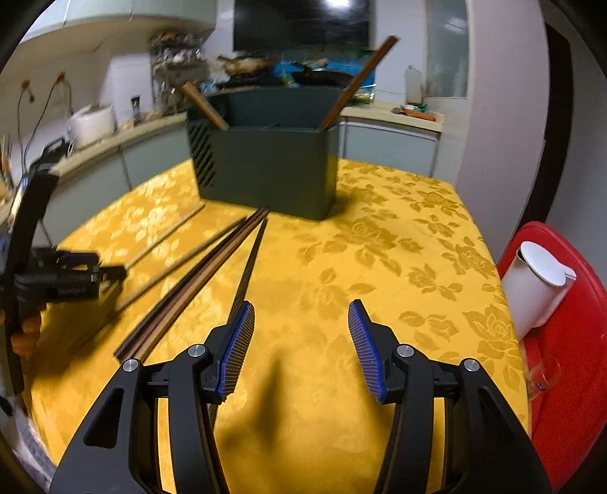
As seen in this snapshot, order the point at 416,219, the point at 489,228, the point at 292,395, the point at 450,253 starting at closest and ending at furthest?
the point at 292,395 < the point at 450,253 < the point at 416,219 < the point at 489,228

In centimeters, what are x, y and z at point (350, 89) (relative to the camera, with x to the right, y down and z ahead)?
(4.7, -15.0, 17.9)

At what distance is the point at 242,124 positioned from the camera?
0.946ft

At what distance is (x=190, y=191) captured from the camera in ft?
1.244

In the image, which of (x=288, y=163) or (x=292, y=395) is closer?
(x=292, y=395)

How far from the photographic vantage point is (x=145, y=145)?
2.587ft

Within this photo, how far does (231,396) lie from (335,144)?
28.1 centimetres

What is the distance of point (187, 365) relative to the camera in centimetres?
6.6

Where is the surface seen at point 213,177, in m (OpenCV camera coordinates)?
(-0.128, -0.105, 0.314)

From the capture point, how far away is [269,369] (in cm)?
14.4

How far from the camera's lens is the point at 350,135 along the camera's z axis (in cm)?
86.2

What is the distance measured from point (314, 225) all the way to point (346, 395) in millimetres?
203

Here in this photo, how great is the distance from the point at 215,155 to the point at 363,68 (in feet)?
0.722

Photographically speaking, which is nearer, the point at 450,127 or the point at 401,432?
the point at 401,432

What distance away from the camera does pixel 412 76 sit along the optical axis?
92.3 centimetres

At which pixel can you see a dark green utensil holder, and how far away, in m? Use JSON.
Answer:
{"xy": [266, 167], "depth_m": 0.273}

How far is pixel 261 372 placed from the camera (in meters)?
0.142

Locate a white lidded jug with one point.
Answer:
(539,289)

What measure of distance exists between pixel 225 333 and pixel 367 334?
0.193 feet
